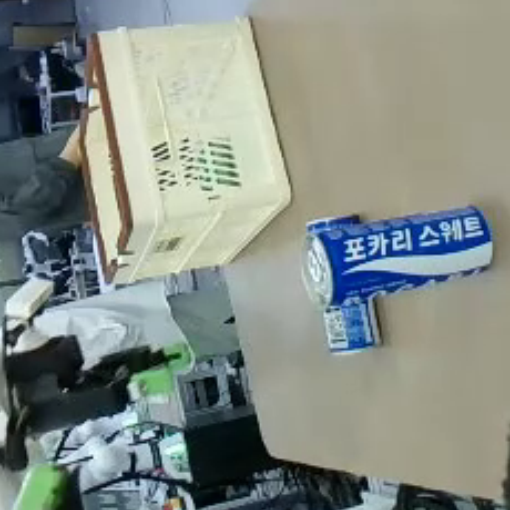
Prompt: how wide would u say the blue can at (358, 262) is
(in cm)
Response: It measures about 4.8 centimetres.

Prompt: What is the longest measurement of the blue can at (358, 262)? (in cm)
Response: It measures roughly 13.8 centimetres.

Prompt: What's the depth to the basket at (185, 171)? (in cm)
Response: The basket at (185, 171) sits about 91.7 centimetres away.

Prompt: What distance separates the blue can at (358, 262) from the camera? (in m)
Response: Looks like 0.541 metres.

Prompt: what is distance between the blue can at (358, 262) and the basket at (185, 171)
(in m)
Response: Somewhere around 0.427 metres.

